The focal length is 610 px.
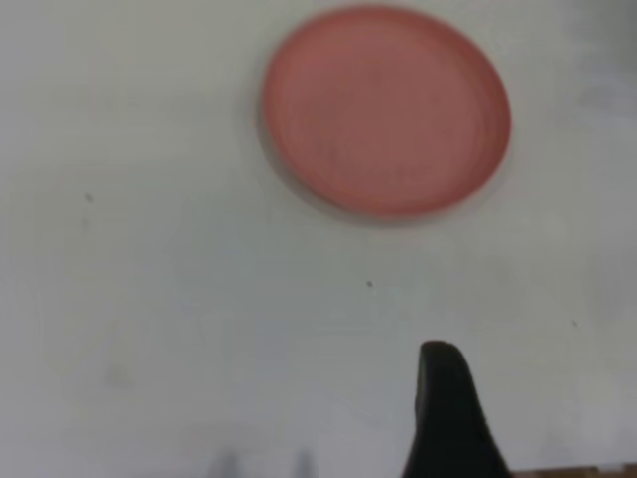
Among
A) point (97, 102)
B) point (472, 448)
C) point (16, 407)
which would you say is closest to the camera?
point (472, 448)

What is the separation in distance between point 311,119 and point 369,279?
0.447 ft

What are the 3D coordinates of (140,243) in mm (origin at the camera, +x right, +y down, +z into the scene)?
(-129, -2, 427)

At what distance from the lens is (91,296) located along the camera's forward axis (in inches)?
16.10

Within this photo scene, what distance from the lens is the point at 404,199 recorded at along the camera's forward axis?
1.528 ft

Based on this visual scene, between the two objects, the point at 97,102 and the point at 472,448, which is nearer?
the point at 472,448

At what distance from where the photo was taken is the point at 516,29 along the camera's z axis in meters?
0.549

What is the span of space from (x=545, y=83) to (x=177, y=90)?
1.019 feet

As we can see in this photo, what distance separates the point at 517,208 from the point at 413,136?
99 millimetres

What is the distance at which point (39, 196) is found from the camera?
0.429 meters

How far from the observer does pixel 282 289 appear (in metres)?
0.430

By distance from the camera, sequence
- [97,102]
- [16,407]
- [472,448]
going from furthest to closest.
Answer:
[97,102], [16,407], [472,448]

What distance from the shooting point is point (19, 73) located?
1.517 ft

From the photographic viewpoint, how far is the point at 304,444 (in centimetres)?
39.5

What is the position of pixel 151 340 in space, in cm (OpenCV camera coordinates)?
(-11.4, 6.2, 40.4)

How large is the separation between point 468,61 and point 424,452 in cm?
47.7

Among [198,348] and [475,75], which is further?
[475,75]

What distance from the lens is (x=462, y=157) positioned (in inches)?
19.14

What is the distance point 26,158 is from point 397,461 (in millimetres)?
332

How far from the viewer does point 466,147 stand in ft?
1.607

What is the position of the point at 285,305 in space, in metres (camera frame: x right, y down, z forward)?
(-0.028, 0.041, 0.426)

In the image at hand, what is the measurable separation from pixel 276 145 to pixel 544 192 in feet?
0.712

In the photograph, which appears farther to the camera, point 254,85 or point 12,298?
point 254,85
